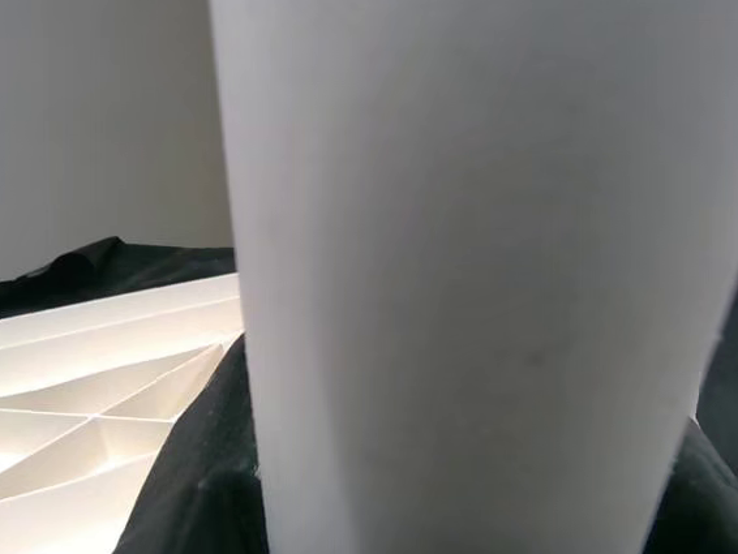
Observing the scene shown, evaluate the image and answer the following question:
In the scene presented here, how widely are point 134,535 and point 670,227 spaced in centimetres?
6.3

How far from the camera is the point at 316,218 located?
5.0 centimetres

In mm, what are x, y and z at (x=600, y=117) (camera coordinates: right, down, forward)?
(19, -13, 44)

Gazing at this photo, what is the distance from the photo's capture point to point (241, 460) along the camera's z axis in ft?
0.204

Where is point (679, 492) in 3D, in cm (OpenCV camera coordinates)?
(3.7, 2.5, 6.3)

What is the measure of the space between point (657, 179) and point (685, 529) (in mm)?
44

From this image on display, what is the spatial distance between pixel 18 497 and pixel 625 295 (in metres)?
0.268

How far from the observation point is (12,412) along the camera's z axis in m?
0.279

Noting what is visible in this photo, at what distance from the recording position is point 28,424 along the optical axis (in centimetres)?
27.6

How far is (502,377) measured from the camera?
5.3 cm

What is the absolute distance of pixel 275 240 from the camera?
0.054 meters

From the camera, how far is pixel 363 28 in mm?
43

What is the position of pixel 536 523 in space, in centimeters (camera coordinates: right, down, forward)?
(1.9, 2.8, 6.0)

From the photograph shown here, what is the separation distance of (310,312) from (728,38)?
1.73 inches

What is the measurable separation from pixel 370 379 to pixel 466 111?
0.090ft

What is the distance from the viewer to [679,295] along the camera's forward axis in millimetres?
52

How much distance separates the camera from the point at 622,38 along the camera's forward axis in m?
0.042
